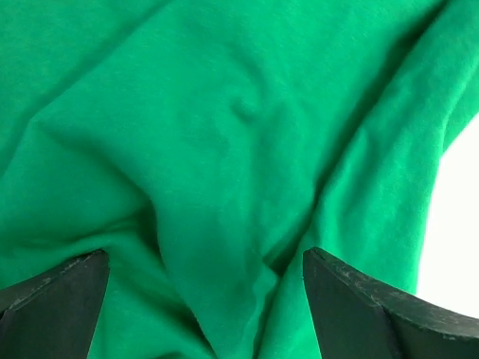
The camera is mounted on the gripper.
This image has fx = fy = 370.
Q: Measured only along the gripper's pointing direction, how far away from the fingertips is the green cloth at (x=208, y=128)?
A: 0.026 m.
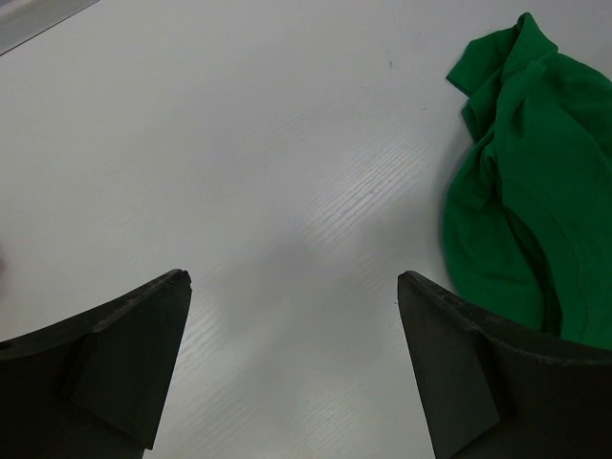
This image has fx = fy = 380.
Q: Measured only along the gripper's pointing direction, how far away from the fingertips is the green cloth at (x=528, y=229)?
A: 0.104 m.
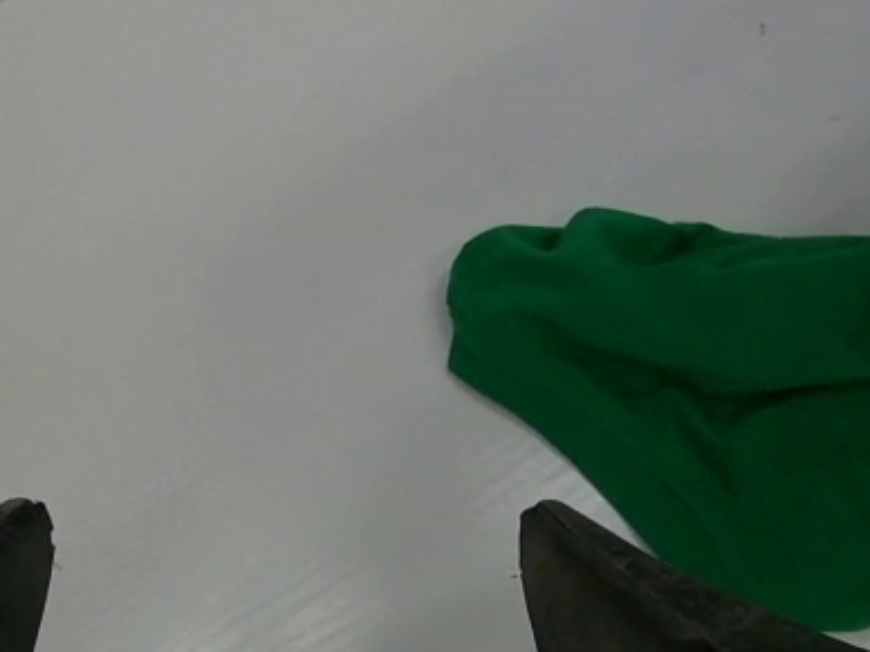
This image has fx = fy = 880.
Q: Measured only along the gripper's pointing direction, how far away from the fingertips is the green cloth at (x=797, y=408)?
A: 0.104 m.
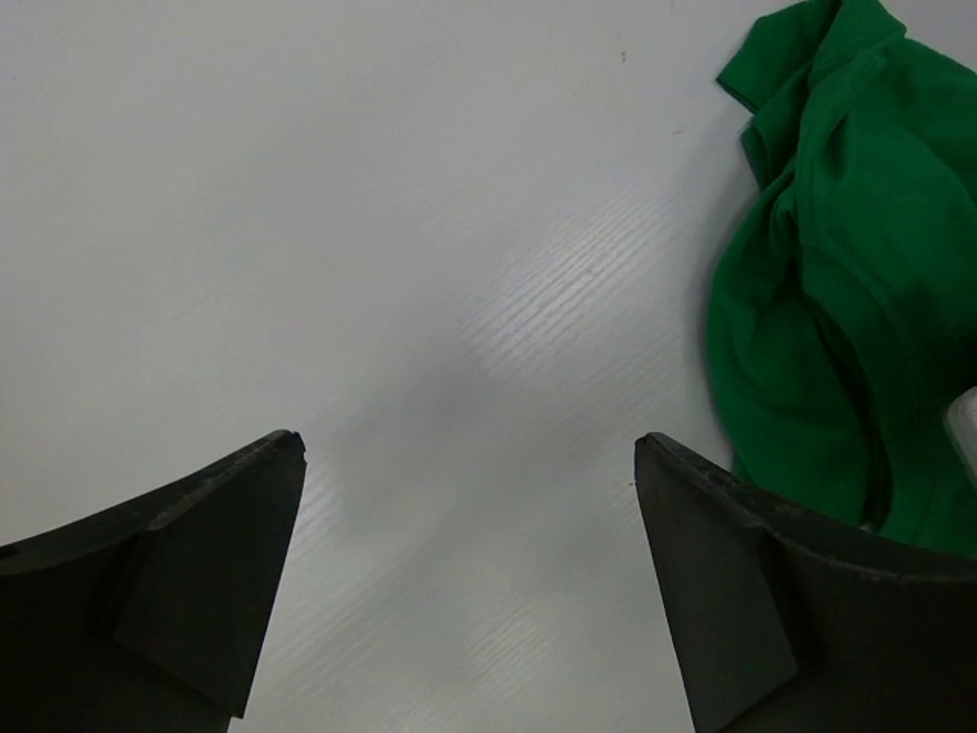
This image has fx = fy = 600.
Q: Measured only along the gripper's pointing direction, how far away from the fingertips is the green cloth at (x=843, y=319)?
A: 0.108 m.
